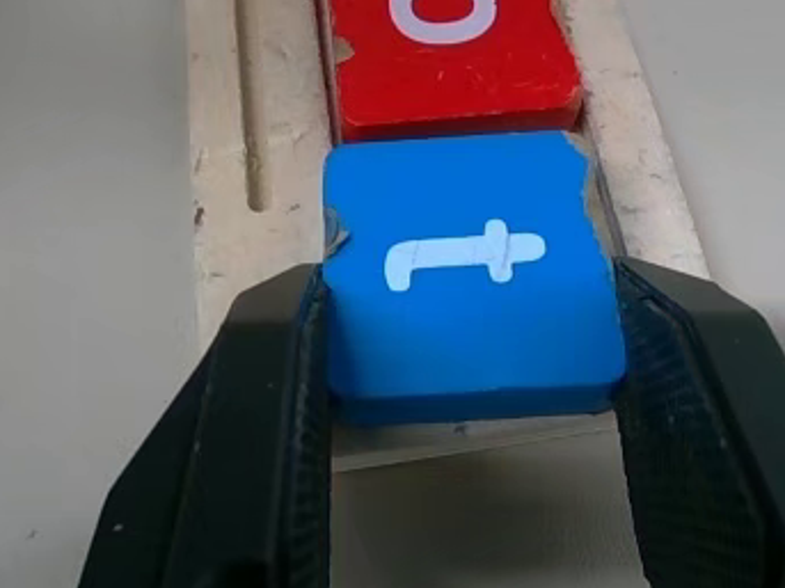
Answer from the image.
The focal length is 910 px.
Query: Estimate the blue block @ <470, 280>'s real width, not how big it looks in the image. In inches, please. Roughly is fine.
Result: 1
